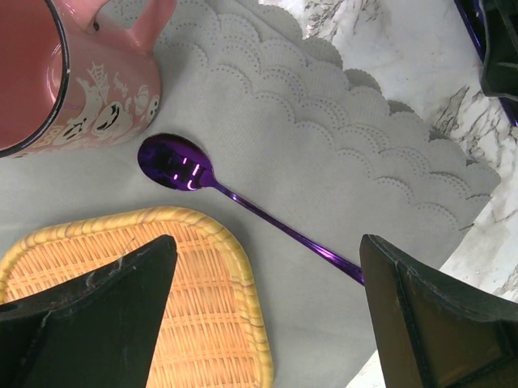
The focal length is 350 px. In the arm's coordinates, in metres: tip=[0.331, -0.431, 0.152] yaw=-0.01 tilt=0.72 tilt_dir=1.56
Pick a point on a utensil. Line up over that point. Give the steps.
Utensil: pixel (175, 163)
Where the gripper would land: (274, 197)
Error right in the picture ≈ -0.068 m
Error up in the picture ≈ 0.028 m
Picture right, in the arm's axes = (cos(yaw), sin(yaw)) = (cos(-0.01), sin(-0.01)) = (1.000, -0.010)
Picture up, in the arm's axes = (-sin(yaw), cos(yaw)) = (0.010, 1.000)
Move = error right · picture right + error up · picture up = -0.068 · (1.000, -0.010) + 0.028 · (0.010, 1.000) = (-0.068, 0.029) m
Goal = tip + move = (0.331, -0.431) + (-0.068, 0.029) = (0.263, -0.402) m
Distance to move = √((-0.068)² + 0.029²) = 0.074 m
Lined up before the move (within 0.02 m)? 0.074 ≥ 0.02, so no
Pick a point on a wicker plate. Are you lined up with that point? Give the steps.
Wicker plate: pixel (213, 353)
Where the gripper would land: (274, 197)
Error right in the picture ≈ -0.052 m
Error up in the picture ≈ -0.131 m
Picture right, in the arm's axes = (cos(yaw), sin(yaw)) = (cos(-0.01), sin(-0.01)) = (1.000, -0.010)
Picture up, in the arm's axes = (-sin(yaw), cos(yaw)) = (0.010, 1.000)
Move = error right · picture right + error up · picture up = -0.052 · (1.000, -0.010) + (-0.131) · (0.010, 1.000) = (-0.053, -0.130) m
Goal = tip + move = (0.331, -0.431) + (-0.053, -0.130) = (0.278, -0.561) m
Distance to move = √((-0.053)² + (-0.130)²) = 0.140 m
Lined up (within 0.02 m)? 0.140 ≥ 0.02, so no
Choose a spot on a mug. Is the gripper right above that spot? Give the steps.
Mug: pixel (50, 85)
Where the gripper would land: (274, 197)
Error right in the picture ≈ -0.157 m
Error up in the picture ≈ 0.082 m
Picture right, in the arm's axes = (cos(yaw), sin(yaw)) = (cos(-0.01), sin(-0.01)) = (1.000, -0.010)
Picture up, in the arm's axes = (-sin(yaw), cos(yaw)) = (0.010, 1.000)
Move = error right · picture right + error up · picture up = -0.157 · (1.000, -0.010) + 0.082 · (0.010, 1.000) = (-0.156, 0.084) m
Goal = tip + move = (0.331, -0.431) + (-0.156, 0.084) = (0.175, -0.347) m
Distance to move = √((-0.156)² + 0.084²) = 0.177 m
Lined up (within 0.02 m)? 0.177 ≥ 0.02, so no
